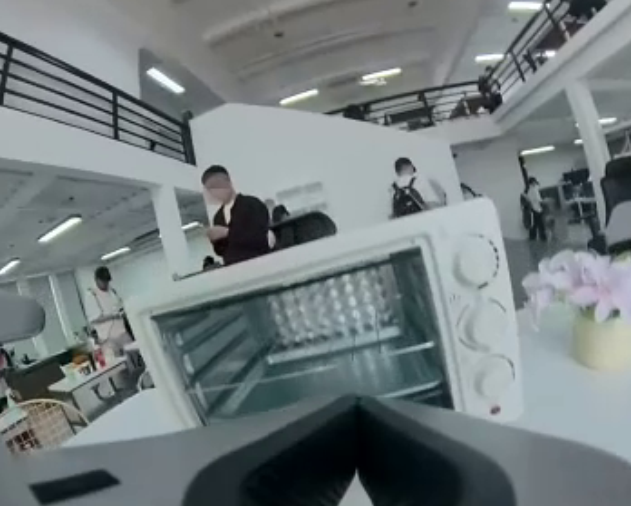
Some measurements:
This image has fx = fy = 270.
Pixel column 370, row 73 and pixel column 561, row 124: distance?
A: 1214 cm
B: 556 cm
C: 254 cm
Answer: B: 556 cm
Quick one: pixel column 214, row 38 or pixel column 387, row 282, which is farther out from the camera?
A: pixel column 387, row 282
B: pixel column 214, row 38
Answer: B: pixel column 214, row 38
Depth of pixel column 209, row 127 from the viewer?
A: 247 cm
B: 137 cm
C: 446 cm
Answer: C: 446 cm
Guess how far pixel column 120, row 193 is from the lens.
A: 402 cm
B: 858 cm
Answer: A: 402 cm
